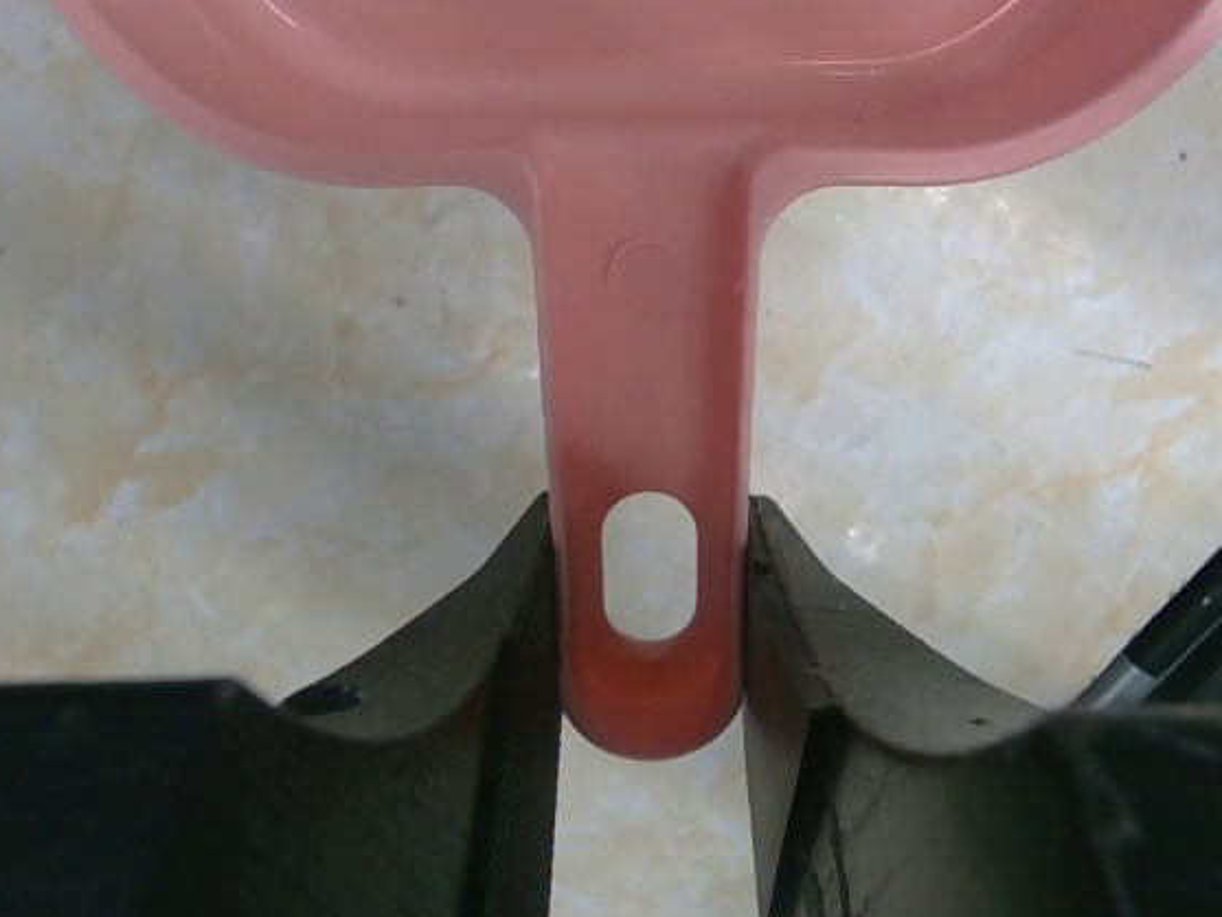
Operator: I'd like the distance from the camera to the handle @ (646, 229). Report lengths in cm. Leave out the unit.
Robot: 11.1
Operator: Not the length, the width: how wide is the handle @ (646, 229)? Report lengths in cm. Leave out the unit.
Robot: 2.5
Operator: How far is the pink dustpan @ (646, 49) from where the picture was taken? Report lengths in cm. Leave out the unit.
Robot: 12.3
